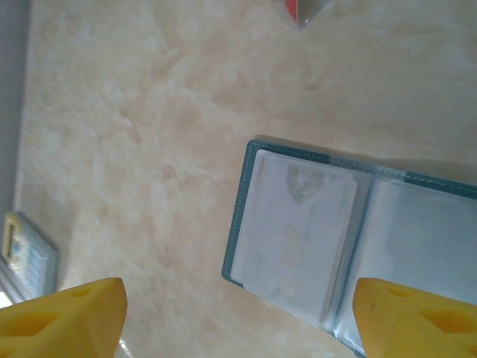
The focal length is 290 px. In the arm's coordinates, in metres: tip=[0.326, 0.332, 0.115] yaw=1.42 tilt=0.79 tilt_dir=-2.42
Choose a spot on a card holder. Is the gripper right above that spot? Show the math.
Card holder: at (425, 239)
Where the gripper would land: (337, 247)
Gap right in the image ≈ 0.042 m
Gap up in the image ≈ 0.008 m
Image right, in the arm's axes = (cos(yaw), sin(yaw)) = (cos(1.42), sin(1.42)) = (0.150, 0.989)
Image up, in the arm's axes = (-sin(yaw), cos(yaw)) = (-0.989, 0.150)
Move = gap right * image right + gap up * image up = 0.042 * (0.150, 0.989) + 0.008 * (-0.989, 0.150) = (-0.002, 0.043) m
Target = tip + move = (0.326, 0.332) + (-0.002, 0.043) = (0.324, 0.375) m
Length of the move = sqrt((-0.002)^2 + 0.043^2) = 0.043 m
Lined up (within 0.02 m)? 0.043 >= 0.02, so no
